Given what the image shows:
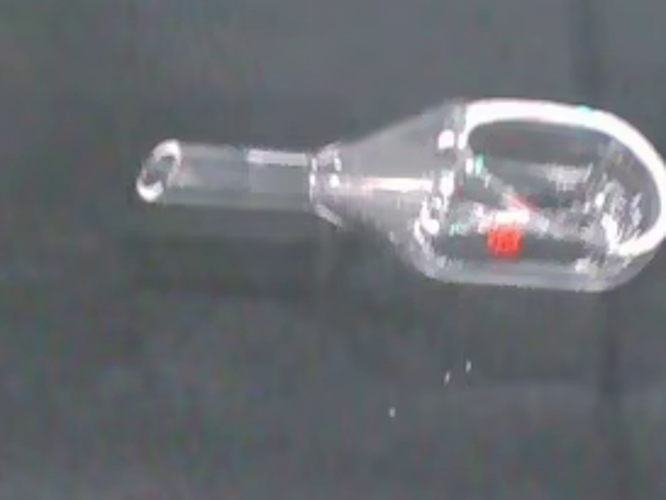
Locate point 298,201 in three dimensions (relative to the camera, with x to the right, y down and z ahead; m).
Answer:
(-0.007, -0.010, 0.309)

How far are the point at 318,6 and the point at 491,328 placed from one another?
93 mm

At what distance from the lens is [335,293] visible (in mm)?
301

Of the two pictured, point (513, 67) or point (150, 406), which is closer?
point (150, 406)

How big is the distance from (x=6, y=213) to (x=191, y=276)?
0.041 metres

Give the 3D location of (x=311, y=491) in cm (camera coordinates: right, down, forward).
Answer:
(-0.4, 4.5, 27.8)

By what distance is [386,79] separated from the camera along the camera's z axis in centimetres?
33.2

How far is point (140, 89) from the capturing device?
329 millimetres

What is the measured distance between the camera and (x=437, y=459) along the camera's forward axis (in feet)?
0.925

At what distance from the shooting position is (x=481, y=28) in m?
0.342

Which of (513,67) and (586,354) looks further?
(513,67)

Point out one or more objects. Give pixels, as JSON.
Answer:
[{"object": "small clear glass scoop", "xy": [472, 203]}]

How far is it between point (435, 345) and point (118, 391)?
0.204 feet

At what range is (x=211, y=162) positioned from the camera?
309 millimetres

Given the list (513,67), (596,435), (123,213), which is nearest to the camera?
(596,435)

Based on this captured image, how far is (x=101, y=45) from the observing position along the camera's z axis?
33.5 cm

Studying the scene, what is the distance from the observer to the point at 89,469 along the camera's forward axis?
0.279 meters

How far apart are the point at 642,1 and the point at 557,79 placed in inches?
1.31
